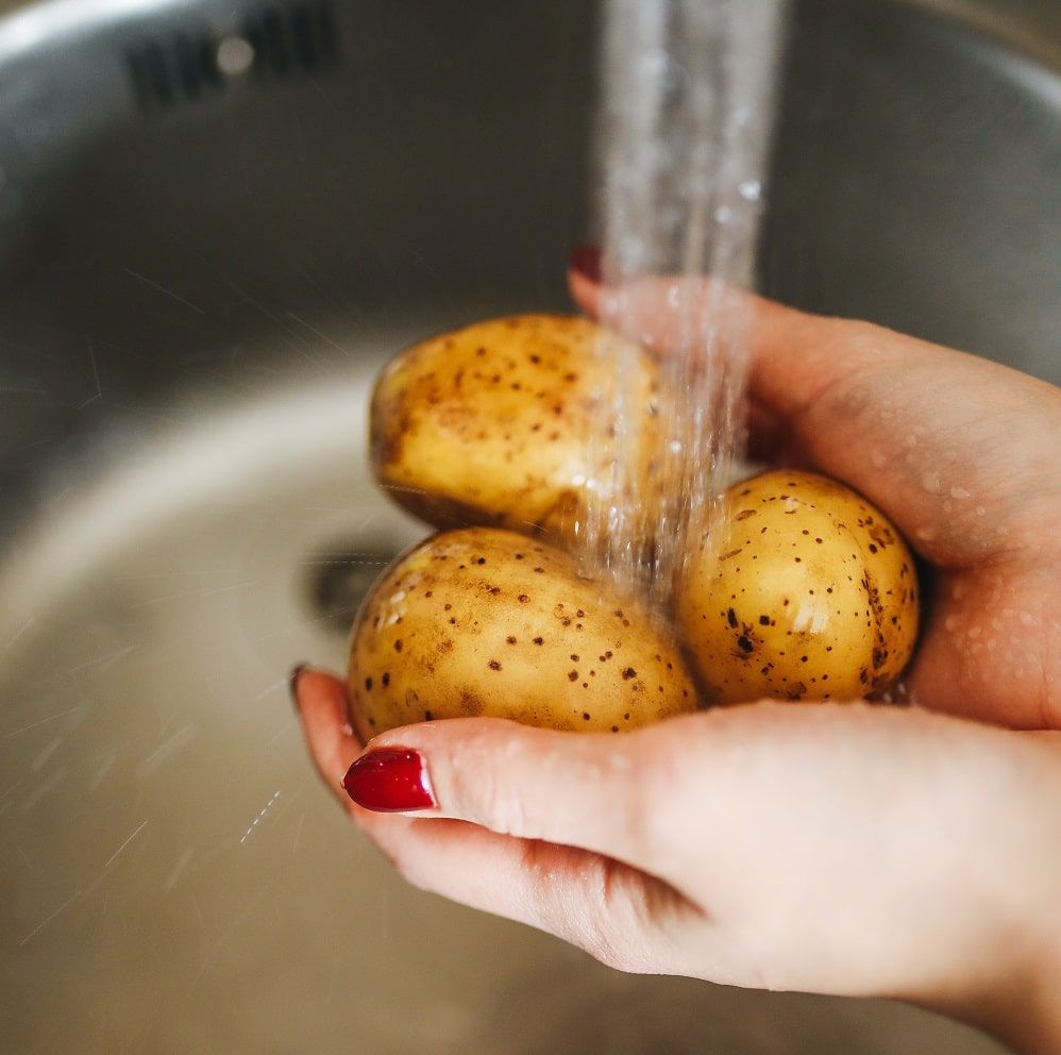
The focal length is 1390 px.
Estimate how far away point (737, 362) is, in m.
0.38
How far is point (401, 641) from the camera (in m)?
0.29
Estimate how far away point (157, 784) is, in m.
0.38
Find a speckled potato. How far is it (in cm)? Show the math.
Location: (507, 642)
Edge pixels: (357, 623), (683, 665)
Size in the image = sqrt((683 - 357)**2 + (665 - 623)**2) = 329 px
Real size ~ 6.8 cm
Depth = focal length * real size / size in the image = 1390 * 6.8 / 329 = 28.7 cm
